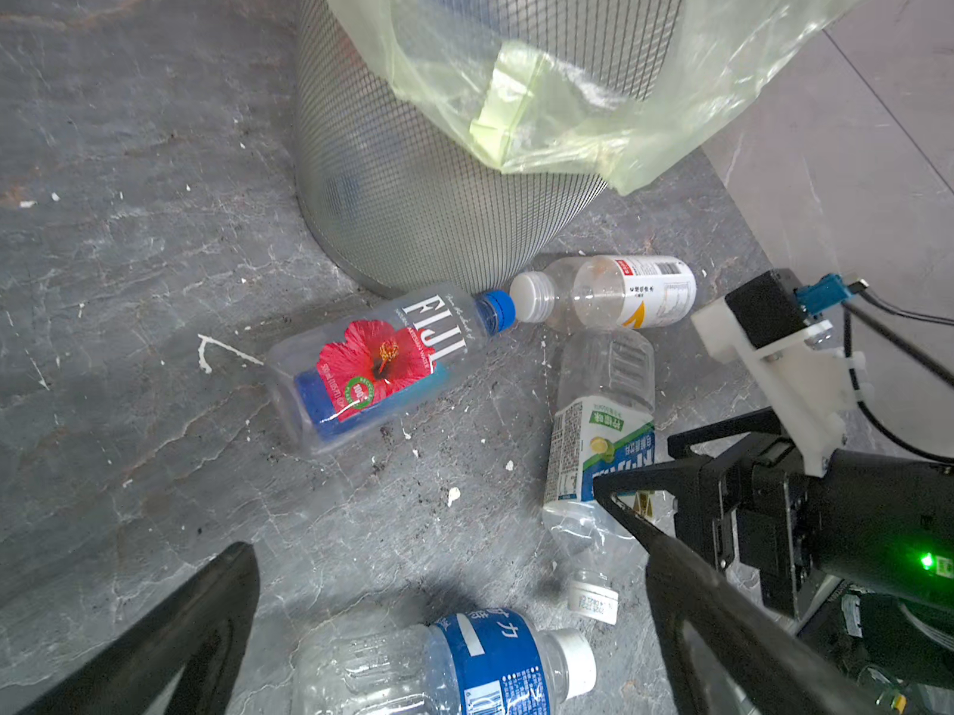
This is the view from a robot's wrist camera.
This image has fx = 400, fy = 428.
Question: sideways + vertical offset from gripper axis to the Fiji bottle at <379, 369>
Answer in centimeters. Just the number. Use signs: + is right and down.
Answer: [-4.2, 2.6]

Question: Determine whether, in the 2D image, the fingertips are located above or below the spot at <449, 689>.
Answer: above

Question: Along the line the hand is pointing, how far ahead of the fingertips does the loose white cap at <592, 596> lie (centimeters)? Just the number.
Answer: 9.7

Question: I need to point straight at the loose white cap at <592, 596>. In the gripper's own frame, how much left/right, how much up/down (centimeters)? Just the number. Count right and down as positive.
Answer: [8.9, 16.2]

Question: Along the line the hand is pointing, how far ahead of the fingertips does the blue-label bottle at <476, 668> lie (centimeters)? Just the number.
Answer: 4.4

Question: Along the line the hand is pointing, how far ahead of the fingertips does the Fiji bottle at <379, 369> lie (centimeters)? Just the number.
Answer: 13.3

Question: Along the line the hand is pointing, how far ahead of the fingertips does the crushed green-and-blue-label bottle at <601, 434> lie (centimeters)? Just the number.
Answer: 16.1

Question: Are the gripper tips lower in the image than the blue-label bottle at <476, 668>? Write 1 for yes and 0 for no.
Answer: 0

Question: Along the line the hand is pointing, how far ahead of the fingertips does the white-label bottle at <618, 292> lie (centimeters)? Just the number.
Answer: 26.5

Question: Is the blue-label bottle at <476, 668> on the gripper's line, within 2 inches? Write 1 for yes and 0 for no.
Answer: 0

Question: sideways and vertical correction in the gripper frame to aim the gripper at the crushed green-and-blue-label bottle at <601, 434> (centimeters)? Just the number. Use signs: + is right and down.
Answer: [10.3, 9.2]

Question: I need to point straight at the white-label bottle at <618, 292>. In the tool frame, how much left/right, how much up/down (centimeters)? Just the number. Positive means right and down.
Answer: [14.2, 3.1]

